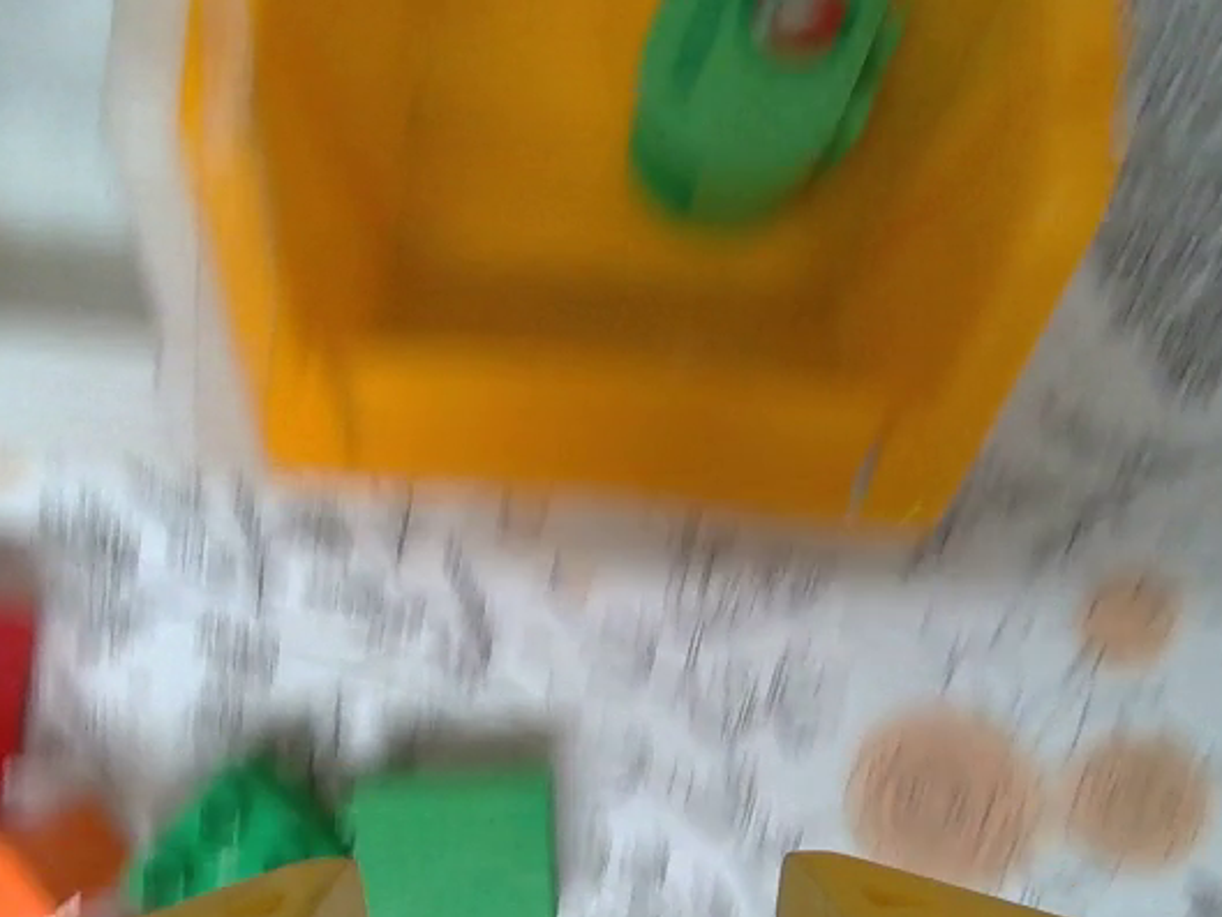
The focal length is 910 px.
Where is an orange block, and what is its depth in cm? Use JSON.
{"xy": [3, 901], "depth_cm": 15.9}
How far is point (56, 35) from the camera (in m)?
0.197
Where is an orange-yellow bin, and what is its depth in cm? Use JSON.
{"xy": [465, 301], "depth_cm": 19.1}
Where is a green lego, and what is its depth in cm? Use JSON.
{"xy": [453, 844], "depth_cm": 17.4}
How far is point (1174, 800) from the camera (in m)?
0.187
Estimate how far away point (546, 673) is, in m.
0.191
